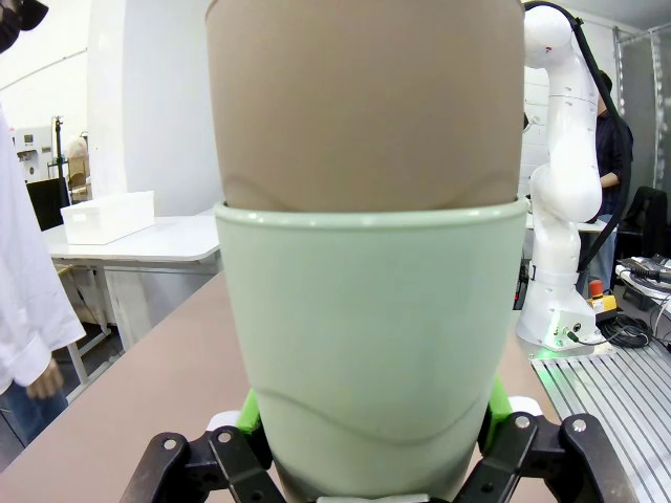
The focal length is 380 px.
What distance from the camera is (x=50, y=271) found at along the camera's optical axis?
0.568 m

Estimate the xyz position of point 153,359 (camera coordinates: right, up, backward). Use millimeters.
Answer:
(-271, -151, -508)

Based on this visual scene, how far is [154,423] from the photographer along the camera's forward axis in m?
0.377

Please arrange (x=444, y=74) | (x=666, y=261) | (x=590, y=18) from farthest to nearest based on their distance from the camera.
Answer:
(x=590, y=18) > (x=666, y=261) > (x=444, y=74)

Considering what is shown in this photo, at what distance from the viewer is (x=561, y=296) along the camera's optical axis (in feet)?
2.407

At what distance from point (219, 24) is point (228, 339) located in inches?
22.22

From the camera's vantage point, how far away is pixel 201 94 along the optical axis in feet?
8.012

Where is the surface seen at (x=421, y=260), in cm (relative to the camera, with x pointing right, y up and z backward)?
(1.5, 0.0, -6.3)

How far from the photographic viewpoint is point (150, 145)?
190.7 cm

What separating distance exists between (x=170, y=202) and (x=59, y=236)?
828mm

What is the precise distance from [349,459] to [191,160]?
2591 mm

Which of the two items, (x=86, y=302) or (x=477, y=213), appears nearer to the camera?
(x=477, y=213)

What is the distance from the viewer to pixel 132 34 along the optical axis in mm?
1564

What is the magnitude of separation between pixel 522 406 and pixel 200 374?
0.460 metres

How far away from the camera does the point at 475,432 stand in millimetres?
93

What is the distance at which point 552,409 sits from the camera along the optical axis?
0.380 m

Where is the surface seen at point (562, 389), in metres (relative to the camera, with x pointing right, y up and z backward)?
(0.433, -0.250, -0.610)

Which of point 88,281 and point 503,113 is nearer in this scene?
point 503,113

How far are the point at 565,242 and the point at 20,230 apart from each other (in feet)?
3.475

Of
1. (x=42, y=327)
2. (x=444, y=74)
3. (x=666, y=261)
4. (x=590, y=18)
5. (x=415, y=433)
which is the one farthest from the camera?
(x=590, y=18)

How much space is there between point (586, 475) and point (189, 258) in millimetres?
1102

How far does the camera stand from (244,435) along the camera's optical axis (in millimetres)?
97

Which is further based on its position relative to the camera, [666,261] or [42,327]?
[666,261]
